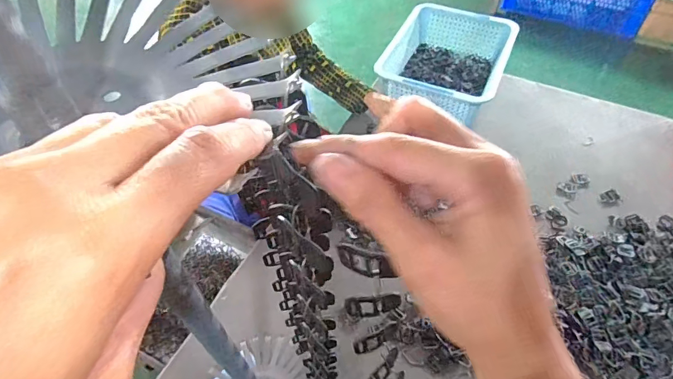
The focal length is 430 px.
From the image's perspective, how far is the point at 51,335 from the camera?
8.2cm

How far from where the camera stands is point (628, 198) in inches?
37.77

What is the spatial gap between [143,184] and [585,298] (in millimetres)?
872

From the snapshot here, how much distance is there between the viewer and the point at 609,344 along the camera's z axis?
0.744 m

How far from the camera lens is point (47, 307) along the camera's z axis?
82mm

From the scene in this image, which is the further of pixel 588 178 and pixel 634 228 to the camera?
pixel 588 178

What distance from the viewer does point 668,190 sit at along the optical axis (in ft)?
3.164

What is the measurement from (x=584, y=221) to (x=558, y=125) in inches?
12.24

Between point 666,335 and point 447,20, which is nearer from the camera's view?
point 666,335

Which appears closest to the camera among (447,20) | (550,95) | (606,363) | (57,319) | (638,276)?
(57,319)

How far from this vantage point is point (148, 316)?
12.5 centimetres

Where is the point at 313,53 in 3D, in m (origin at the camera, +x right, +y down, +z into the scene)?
(-0.062, -0.368, 1.147)

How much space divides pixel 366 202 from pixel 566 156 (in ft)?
3.414

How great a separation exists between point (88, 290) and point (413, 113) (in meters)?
0.135

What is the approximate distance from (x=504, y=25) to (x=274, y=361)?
1078 mm

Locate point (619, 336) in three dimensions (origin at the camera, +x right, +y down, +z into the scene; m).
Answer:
(0.499, 0.259, 0.756)

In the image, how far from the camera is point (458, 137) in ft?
0.577

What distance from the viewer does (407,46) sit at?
1303mm

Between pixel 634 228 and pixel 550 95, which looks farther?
pixel 550 95

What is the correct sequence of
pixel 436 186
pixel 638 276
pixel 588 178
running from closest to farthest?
1. pixel 436 186
2. pixel 638 276
3. pixel 588 178

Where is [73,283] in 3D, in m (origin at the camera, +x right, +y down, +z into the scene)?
(-0.053, 0.019, 0.085)

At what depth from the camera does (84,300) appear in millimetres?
86

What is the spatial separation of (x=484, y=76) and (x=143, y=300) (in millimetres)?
1249
